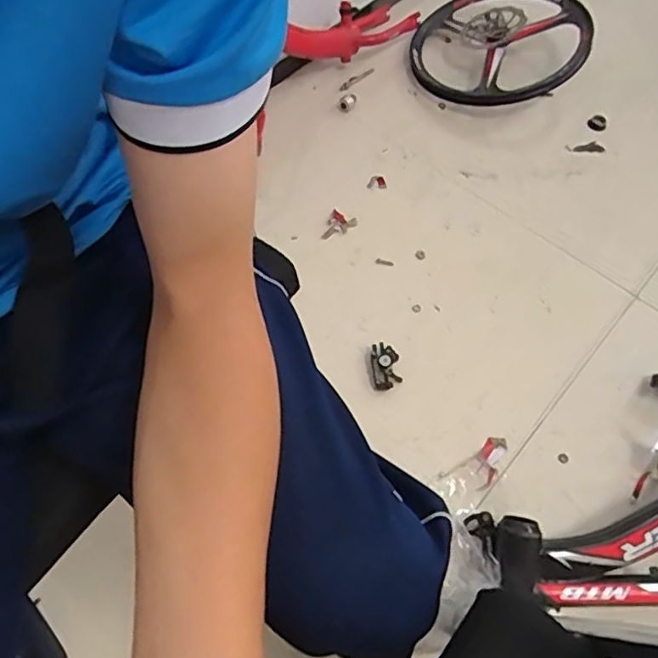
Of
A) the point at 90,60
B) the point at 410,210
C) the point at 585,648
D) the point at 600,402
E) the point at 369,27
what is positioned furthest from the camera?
the point at 369,27

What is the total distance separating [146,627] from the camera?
264 mm

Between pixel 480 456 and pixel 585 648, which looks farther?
pixel 480 456

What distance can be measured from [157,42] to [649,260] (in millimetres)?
1136

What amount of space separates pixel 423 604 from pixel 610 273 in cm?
96.6

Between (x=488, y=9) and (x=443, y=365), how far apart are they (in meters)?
0.87

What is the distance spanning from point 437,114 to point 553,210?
1.132ft

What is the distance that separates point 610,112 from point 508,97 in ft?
0.74

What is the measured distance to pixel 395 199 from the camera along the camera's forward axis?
1.17m

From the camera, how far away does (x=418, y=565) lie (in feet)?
1.12

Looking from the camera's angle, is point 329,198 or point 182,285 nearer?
point 182,285

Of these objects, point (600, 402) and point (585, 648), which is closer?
point (585, 648)

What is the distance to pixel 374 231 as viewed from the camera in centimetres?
113.1

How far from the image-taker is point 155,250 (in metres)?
0.31

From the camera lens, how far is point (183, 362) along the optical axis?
0.30m

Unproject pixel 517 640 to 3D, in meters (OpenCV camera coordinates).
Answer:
(0.150, 0.247, 0.455)

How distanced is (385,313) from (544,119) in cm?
64.3

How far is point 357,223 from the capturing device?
44.82 inches

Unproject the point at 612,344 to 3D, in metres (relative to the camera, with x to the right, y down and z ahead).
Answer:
(0.533, 0.029, 1.059)

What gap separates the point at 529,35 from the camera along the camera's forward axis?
53.15 inches

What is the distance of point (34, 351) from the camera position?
0.39 m

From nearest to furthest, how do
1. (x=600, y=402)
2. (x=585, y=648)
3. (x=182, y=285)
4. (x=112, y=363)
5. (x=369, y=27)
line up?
(x=182, y=285) < (x=112, y=363) < (x=585, y=648) < (x=600, y=402) < (x=369, y=27)

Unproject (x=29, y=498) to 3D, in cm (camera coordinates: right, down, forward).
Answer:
(-20.6, 11.6, 39.9)
